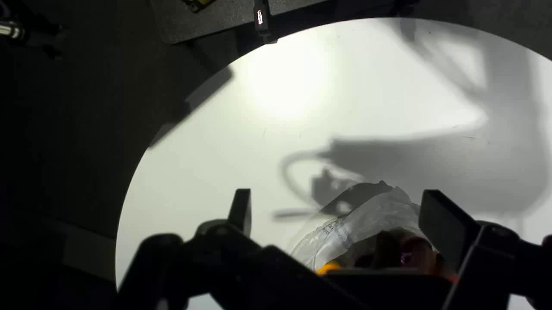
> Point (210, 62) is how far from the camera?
approximately 1307 mm
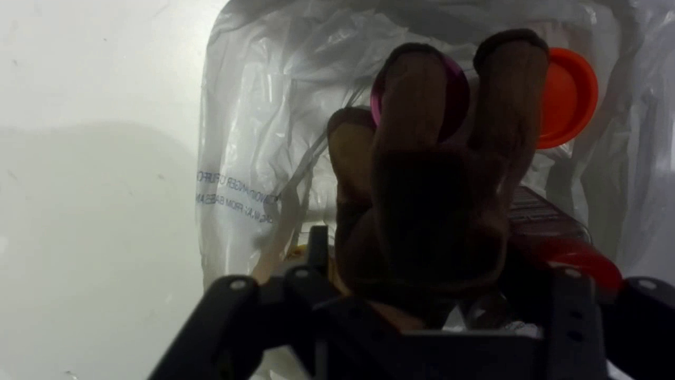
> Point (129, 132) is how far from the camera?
approximately 270 mm
